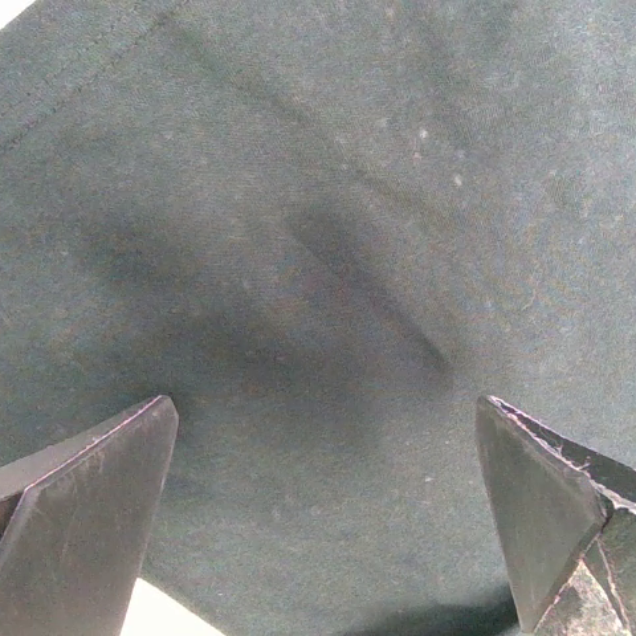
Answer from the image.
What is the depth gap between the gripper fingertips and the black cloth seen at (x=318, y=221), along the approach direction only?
3.6 cm
